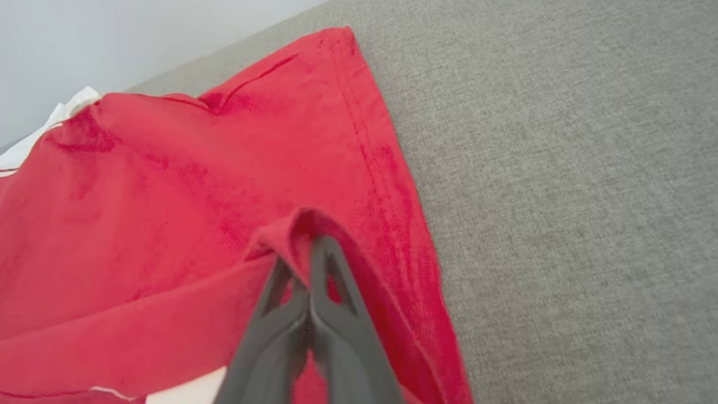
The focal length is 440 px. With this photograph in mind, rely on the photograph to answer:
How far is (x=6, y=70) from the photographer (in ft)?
1.76

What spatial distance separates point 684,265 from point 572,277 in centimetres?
3.1

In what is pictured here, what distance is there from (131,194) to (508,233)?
0.20 metres

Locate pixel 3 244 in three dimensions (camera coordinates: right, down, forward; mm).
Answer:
(-225, 26, 255)

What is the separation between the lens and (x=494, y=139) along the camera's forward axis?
18.5 centimetres

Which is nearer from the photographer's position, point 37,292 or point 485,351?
point 485,351

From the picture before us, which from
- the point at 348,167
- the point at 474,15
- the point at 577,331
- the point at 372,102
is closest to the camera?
the point at 577,331

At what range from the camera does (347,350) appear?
7.2 centimetres

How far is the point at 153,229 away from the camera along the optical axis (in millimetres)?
214

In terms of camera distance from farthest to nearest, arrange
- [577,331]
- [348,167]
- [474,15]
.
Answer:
[474,15]
[348,167]
[577,331]

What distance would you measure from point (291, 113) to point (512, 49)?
0.12 metres

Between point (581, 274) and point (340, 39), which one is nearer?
point (581, 274)

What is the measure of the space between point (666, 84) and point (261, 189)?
0.17 m

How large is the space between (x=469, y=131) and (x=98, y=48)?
1.709 feet

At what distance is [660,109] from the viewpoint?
0.17 metres

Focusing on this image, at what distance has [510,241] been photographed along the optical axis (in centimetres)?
15.4

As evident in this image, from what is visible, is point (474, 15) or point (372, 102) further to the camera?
point (474, 15)

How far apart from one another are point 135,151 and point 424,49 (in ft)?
0.58

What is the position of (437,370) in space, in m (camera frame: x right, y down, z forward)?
(0.024, 0.051, 0.131)

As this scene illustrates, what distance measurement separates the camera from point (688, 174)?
0.15 metres

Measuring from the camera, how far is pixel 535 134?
0.591 ft

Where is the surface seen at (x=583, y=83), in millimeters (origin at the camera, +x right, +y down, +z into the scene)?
(92, -48, 190)

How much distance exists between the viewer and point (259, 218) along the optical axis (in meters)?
0.18
